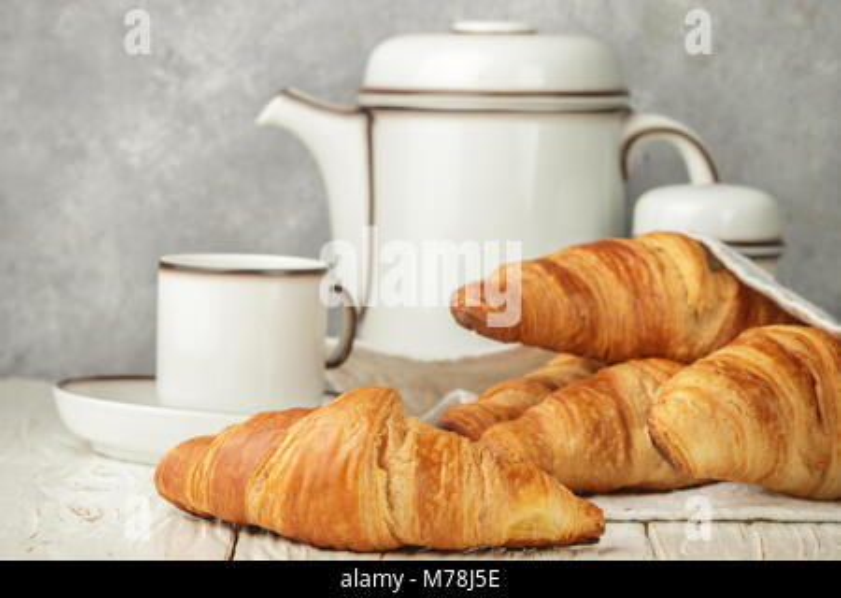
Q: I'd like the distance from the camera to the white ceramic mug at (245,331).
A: 83.6 centimetres
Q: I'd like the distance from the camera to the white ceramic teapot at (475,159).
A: 92.2 centimetres
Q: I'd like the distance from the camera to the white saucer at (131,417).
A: 82.8 centimetres
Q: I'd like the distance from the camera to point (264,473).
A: 72.8 centimetres
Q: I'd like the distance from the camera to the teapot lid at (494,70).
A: 91.3 centimetres
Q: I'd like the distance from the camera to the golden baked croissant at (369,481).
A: 71.7 centimetres
